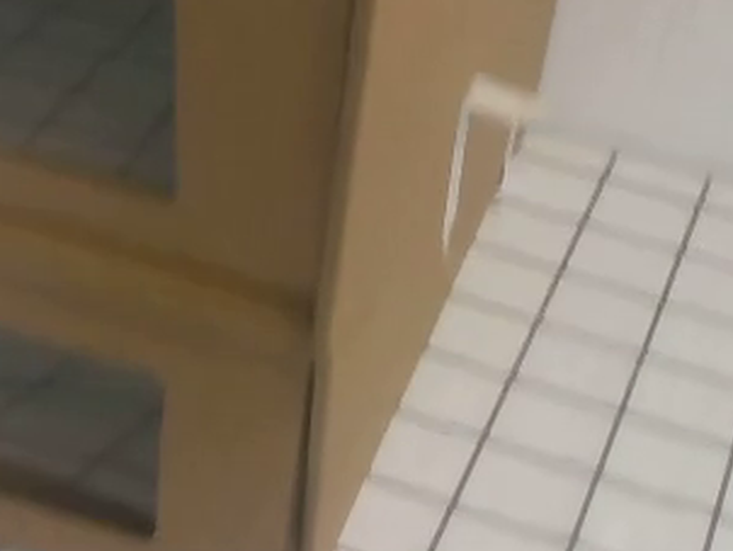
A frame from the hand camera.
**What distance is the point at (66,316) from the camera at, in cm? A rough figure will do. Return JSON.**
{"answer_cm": 45}

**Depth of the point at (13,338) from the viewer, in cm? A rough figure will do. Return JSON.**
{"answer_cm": 47}

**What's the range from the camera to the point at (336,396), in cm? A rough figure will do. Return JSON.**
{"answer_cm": 45}

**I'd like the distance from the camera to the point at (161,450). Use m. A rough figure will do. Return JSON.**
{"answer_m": 0.47}

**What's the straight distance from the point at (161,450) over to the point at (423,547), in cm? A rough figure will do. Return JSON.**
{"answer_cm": 13}

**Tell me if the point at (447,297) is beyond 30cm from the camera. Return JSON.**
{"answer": true}

